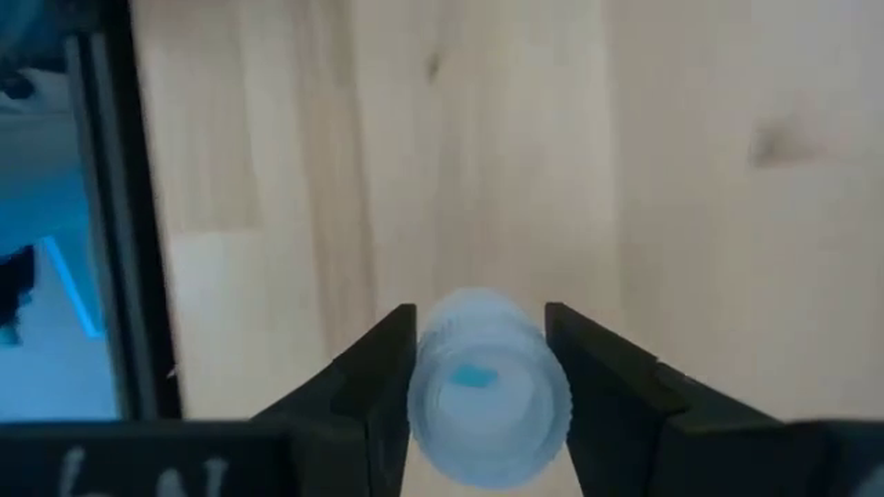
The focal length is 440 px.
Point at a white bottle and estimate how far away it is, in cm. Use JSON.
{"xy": [489, 392], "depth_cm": 8.3}
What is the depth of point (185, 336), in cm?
19.0
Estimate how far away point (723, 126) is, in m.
0.15
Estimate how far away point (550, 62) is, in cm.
15.8
